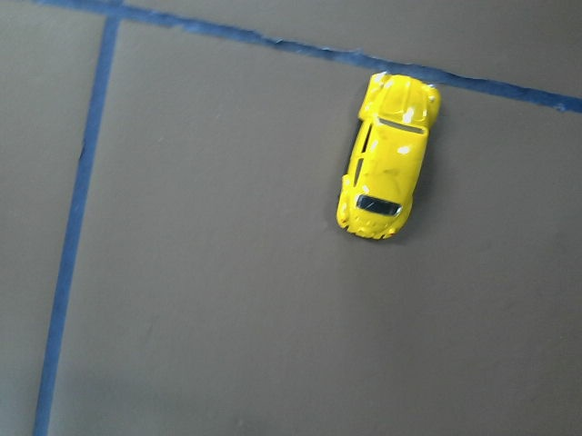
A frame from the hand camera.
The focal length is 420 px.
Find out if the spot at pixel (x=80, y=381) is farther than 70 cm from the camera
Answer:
no
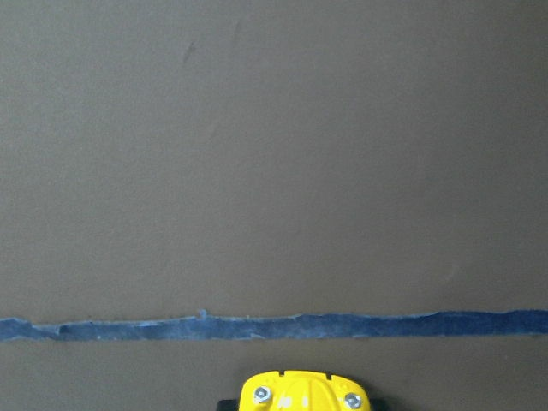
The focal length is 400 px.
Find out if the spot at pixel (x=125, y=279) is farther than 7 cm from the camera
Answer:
yes
